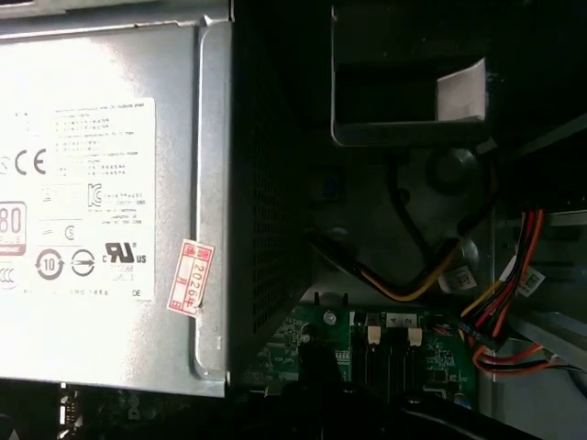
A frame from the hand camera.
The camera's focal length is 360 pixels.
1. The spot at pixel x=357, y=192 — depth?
21 cm.
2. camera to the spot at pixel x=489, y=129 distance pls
7 cm.
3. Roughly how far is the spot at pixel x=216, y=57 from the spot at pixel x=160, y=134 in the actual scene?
2 cm.
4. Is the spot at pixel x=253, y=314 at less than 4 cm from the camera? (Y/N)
N.
